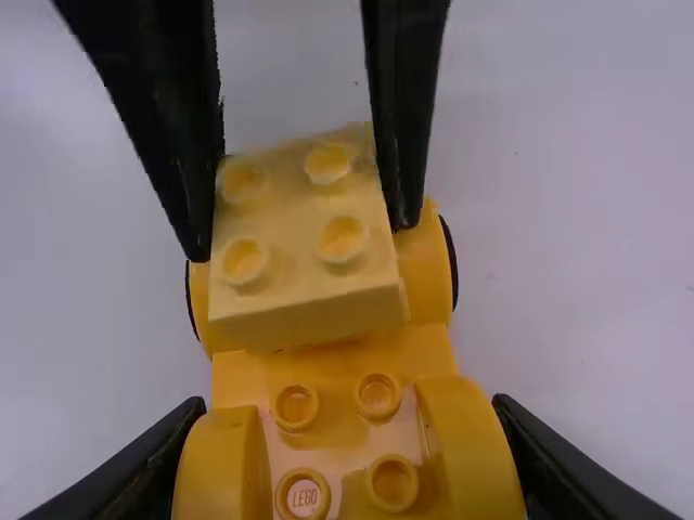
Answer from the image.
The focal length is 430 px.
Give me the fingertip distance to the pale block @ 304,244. Measured at the fingertips, my distance to the pale block @ 304,244 is 46 millimeters.
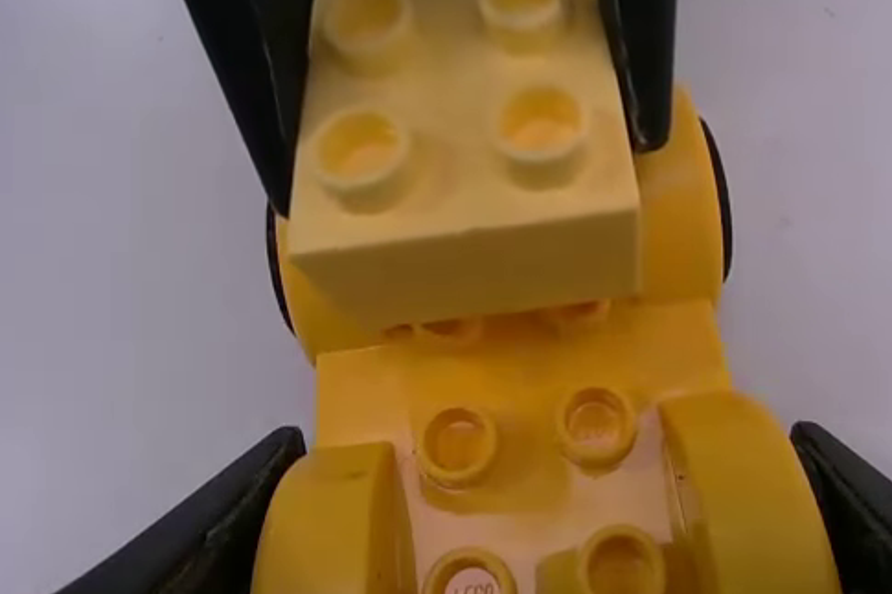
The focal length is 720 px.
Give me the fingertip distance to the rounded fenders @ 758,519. Measured at the fingertips, my distance to the rounded fenders @ 758,519 is 33 millimeters.
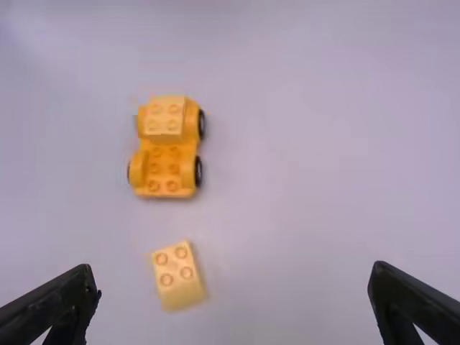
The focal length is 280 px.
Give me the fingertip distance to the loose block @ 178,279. Measured at the fingertips, my distance to the loose block @ 178,279 is 136 millimeters.
